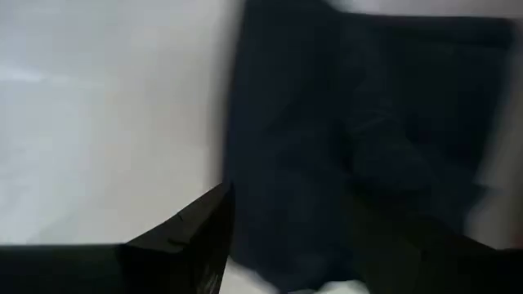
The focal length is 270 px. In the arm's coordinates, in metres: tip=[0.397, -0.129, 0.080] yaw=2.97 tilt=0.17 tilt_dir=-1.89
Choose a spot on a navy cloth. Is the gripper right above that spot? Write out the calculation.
Navy cloth: at (365, 91)
Where the gripper would land: (274, 154)
Error right in the picture ≈ 0.061 m
Error up in the picture ≈ 0.043 m
Picture right, in the arm's axes = (cos(yaw), sin(yaw)) = (cos(2.97), sin(2.97)) = (-0.985, 0.171)
Picture up, in the arm's axes = (-sin(yaw), cos(yaw)) = (-0.171, -0.985)
Move = error right × picture right + error up × picture up = 0.061 × (-0.985, 0.171) + 0.043 × (-0.171, -0.985) = (-0.067, -0.032) m
Goal = tip + move = (0.397, -0.129) + (-0.067, -0.032) = (0.330, -0.161) m
Length of the move = √((-0.067)² + (-0.032)²) = 0.074 m
Lined up (within 0.02 m)? 0.074 ≥ 0.02, so no
